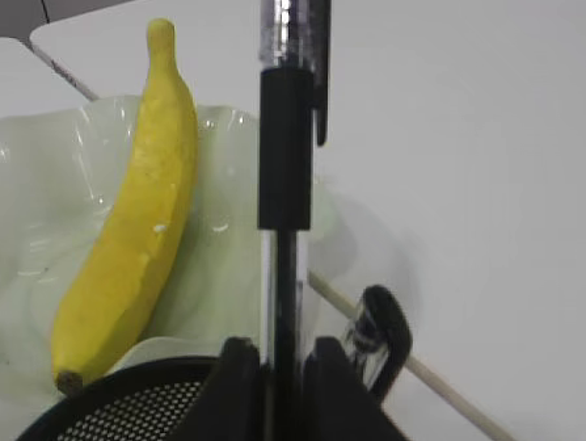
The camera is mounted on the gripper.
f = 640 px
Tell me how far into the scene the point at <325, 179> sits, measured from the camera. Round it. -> 43 centimeters from the camera.
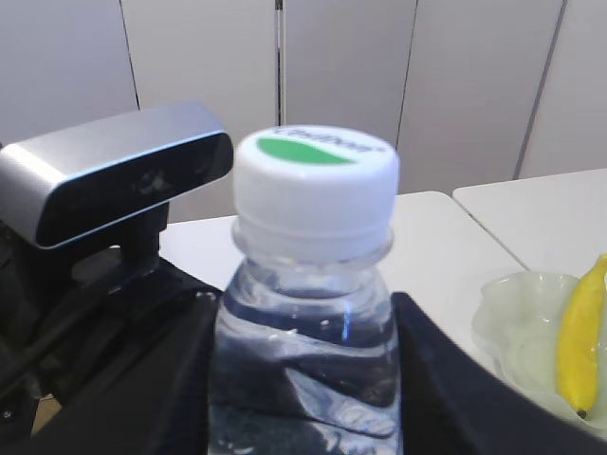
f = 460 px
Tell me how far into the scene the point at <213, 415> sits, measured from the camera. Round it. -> 9 centimeters from the camera.
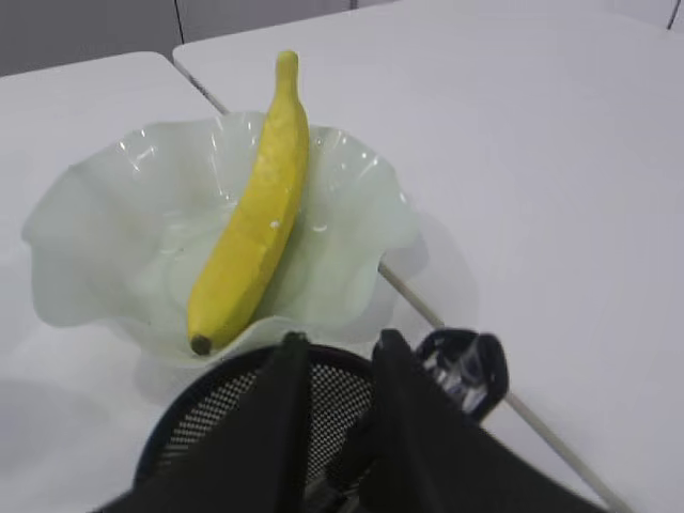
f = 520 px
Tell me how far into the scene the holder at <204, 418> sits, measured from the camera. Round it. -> 17 centimeters from the camera.
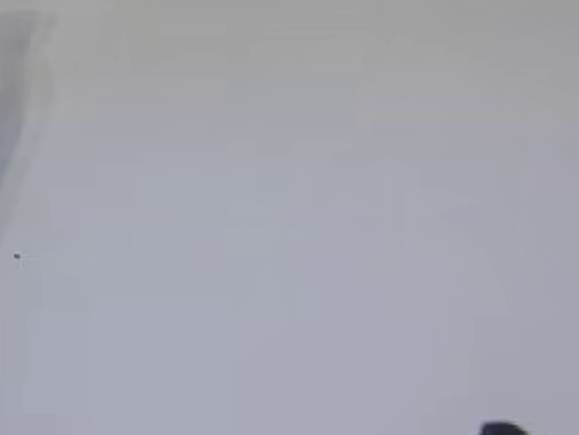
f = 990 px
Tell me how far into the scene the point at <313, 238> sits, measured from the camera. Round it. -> 42 centimeters from the camera.
